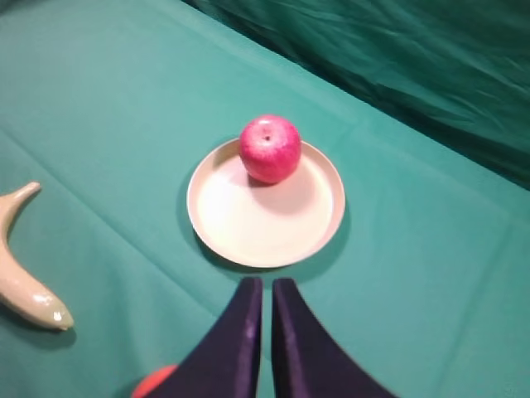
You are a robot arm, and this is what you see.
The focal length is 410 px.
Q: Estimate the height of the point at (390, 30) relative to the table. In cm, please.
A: 9.5
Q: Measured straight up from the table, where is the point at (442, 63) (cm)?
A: 8.0
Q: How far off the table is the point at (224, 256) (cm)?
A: 2.4
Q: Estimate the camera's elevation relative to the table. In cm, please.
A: 42.3
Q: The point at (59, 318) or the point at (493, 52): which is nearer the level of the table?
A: point at (59, 318)
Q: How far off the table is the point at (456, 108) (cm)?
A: 2.7
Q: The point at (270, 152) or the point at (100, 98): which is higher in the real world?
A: point at (270, 152)
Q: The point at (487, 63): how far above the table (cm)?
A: 10.3
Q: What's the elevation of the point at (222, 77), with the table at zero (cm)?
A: 0.0
